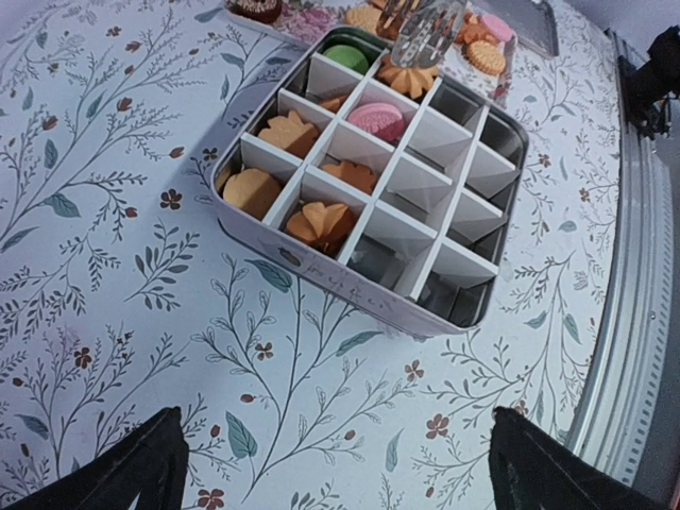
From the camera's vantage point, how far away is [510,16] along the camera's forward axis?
0.40 m

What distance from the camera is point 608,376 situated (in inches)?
10.68

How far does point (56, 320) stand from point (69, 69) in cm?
23.4

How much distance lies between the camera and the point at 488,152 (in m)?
0.24

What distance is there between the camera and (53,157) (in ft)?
0.74

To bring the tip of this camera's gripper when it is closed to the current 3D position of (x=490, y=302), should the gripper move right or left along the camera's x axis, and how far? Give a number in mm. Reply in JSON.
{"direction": "right", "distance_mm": 91}

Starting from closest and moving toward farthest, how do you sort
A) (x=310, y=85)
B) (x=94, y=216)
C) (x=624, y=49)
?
(x=94, y=216) → (x=310, y=85) → (x=624, y=49)

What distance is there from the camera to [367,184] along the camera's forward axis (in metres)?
0.24

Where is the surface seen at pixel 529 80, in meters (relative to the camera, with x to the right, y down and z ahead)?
(0.233, -0.205, 0.362)

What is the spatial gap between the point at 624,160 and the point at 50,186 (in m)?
0.63

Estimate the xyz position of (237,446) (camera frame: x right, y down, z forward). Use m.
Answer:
(-0.063, 0.126, 0.203)

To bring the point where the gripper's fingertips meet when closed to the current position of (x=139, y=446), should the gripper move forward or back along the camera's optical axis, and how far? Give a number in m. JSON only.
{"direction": "back", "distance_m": 0.025}

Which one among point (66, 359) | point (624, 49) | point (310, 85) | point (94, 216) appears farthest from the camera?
point (624, 49)

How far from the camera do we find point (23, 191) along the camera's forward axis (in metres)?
0.21

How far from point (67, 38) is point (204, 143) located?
0.23 meters

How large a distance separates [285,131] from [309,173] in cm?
4.7

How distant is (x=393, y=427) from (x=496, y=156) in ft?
0.68

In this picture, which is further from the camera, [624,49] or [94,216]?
[624,49]

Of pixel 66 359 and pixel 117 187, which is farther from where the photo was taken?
pixel 117 187

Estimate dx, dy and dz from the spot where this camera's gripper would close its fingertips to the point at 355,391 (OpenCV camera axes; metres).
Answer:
(0.012, 0.042, 0.134)

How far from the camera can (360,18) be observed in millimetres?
310

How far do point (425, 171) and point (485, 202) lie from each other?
0.151 ft

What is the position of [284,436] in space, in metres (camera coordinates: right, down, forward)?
(-0.034, 0.120, 0.211)

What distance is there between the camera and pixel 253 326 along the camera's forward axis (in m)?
0.23

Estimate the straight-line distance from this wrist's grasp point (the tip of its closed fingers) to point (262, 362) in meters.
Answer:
0.14

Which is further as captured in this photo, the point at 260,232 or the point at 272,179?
the point at 272,179

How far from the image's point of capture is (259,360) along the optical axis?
0.22 metres
